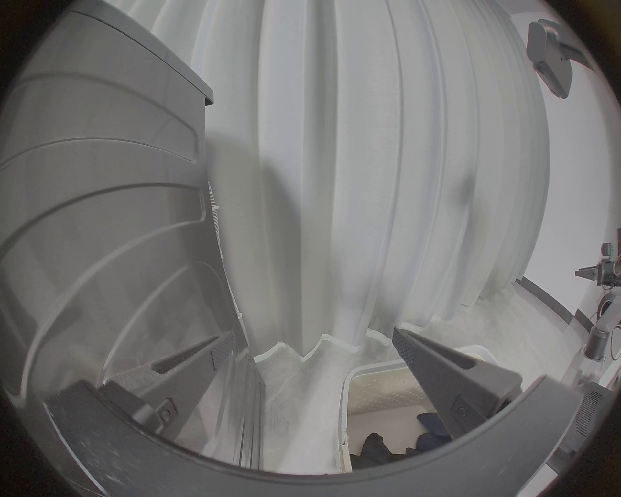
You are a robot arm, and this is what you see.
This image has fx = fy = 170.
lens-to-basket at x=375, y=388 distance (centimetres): 30.0
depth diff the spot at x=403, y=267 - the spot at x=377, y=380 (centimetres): 26.5
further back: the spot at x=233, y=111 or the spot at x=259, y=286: spot at x=259, y=286
